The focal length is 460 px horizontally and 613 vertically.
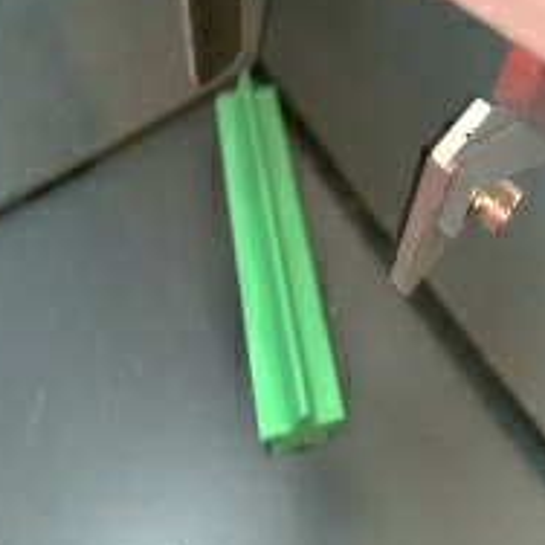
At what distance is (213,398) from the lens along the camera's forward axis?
0.686 ft

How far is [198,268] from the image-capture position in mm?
237

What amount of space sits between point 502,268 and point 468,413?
0.170 feet

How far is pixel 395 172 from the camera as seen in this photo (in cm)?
23.3

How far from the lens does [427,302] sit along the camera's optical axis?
0.759 feet

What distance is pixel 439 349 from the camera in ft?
0.726

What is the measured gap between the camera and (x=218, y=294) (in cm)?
23.1

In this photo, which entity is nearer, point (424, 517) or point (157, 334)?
point (424, 517)

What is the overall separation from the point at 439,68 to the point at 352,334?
0.357 feet

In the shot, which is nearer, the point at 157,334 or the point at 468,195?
the point at 468,195

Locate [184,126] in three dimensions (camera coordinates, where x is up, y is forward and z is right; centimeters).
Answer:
(6.8, 27.9, -5.5)

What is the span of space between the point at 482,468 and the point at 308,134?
16.4cm

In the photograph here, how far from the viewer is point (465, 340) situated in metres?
0.223

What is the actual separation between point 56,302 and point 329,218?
0.146m

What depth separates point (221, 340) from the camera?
22.1 centimetres

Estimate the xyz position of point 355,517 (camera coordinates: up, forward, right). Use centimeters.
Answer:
(-7.5, 19.0, 3.4)

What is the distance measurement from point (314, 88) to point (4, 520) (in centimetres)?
22.0

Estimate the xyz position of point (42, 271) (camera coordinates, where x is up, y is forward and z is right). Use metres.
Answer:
(0.001, 0.234, -0.119)

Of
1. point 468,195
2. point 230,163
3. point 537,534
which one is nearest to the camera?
point 468,195

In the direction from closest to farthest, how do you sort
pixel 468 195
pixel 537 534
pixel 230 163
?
pixel 468 195, pixel 537 534, pixel 230 163

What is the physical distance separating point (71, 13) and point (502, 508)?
0.278 m

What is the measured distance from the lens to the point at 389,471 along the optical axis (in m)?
0.197

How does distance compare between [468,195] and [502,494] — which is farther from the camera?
[502,494]
